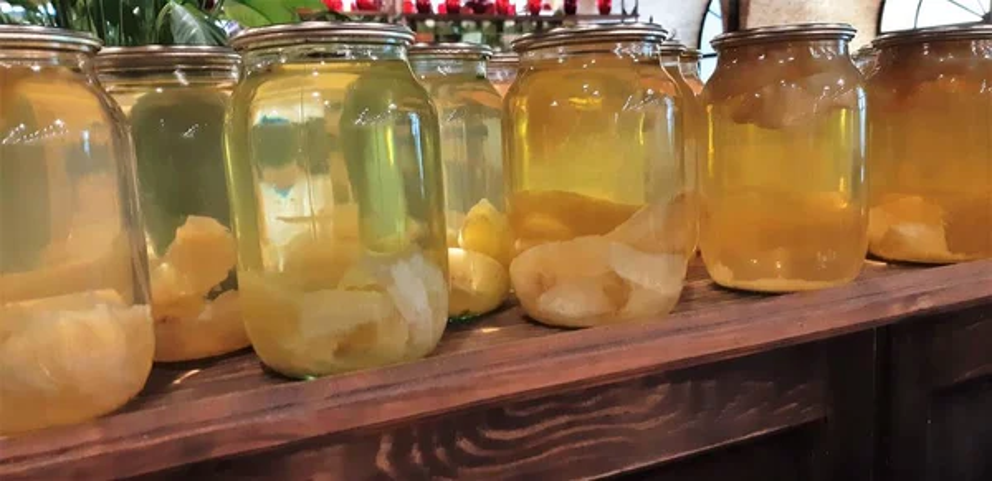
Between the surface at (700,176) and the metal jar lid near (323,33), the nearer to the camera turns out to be the metal jar lid near (323,33).
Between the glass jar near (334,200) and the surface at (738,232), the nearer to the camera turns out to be the glass jar near (334,200).
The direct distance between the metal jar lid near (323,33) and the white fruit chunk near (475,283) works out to 7.0 inches.
